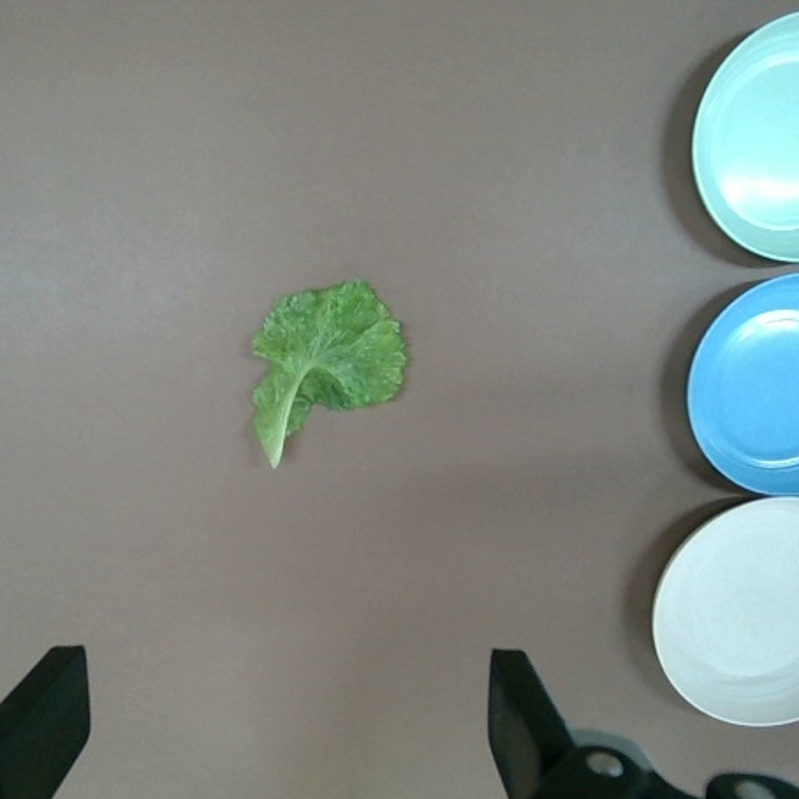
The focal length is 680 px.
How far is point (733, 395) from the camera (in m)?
0.612
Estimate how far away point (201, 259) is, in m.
0.591
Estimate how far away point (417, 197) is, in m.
0.587
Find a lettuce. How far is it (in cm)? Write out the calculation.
Location: (331, 342)
Endpoints: (252, 397), (391, 315)
Apparent size = √((391 - 252)² + (397 - 315)²) = 161 px
Actual size ≈ 14.2 cm
Distance = focal length × actual size / apparent size = 680 × 14.2 / 161 = 60.0 cm
